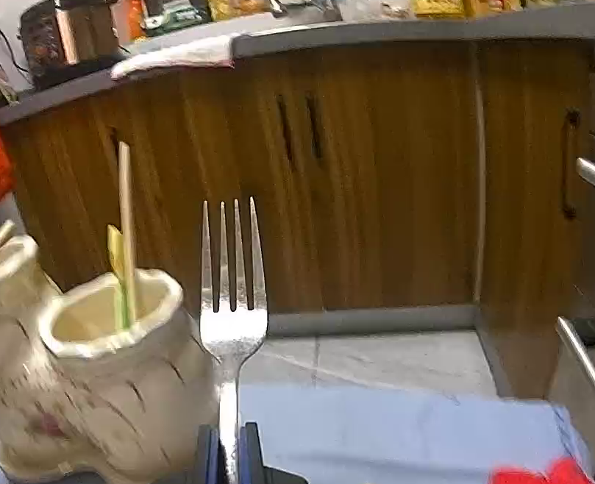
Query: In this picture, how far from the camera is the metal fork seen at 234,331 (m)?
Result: It's 0.169 m away.
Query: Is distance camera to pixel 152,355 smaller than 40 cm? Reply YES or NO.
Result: YES.
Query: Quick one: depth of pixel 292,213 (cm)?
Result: I'd say 108.1 cm.
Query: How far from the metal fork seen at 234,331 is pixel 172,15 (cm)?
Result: It comes to 158.8 cm.
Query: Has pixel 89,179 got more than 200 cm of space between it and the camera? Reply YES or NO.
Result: NO.
